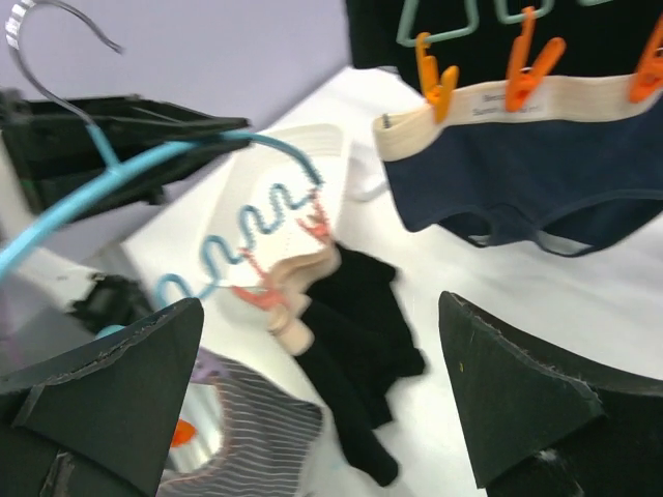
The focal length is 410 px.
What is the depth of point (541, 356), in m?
0.087
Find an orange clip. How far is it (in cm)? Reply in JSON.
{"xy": [436, 88], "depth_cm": 34.8}
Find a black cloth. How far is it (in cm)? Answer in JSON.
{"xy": [606, 35], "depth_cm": 33.7}
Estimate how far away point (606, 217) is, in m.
0.407
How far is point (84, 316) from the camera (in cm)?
58.0
